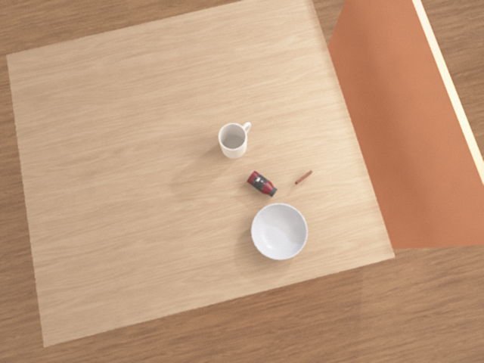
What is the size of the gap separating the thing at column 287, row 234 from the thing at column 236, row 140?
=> Roughly 0.18 m.
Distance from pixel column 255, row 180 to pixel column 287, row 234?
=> Roughly 0.19 m.
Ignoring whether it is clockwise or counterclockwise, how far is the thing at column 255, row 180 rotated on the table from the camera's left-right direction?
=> Roughly 37 deg.
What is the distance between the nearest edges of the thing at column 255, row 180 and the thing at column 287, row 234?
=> Roughly 0.03 m.
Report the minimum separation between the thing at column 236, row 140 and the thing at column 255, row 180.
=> Roughly 0.07 m.
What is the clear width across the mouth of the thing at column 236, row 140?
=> Roughly 0.08 m.
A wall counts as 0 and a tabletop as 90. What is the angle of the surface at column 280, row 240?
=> Roughly 89 deg.
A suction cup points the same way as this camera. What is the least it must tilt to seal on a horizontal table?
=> Roughly 11 deg.
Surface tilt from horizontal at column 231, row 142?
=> Roughly 0 deg.
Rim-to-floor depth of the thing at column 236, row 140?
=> Roughly 0.10 m.
